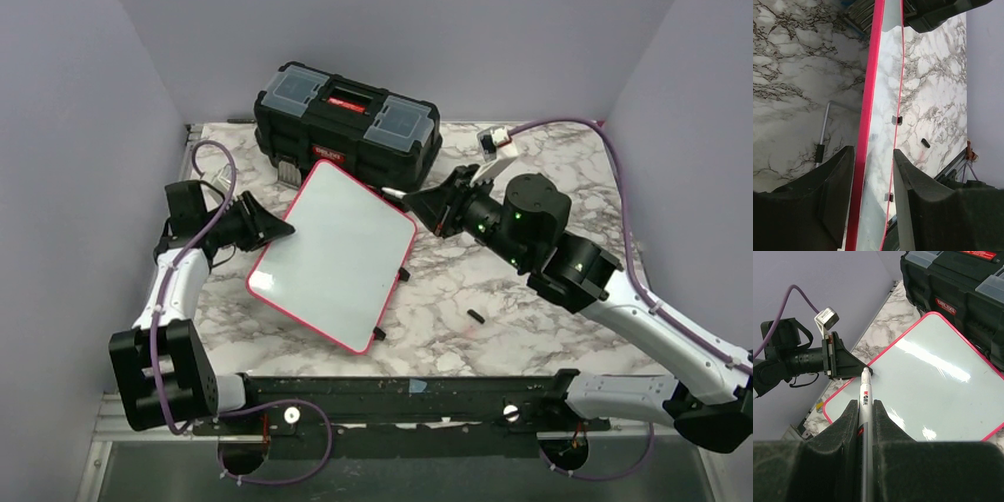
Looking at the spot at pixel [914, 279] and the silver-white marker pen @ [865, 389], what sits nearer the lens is the silver-white marker pen @ [865, 389].
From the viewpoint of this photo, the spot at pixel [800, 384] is 0.747 m away.
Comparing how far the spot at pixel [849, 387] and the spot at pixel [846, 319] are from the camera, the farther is the spot at pixel [846, 319].
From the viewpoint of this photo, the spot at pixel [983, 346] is 0.415 m away.
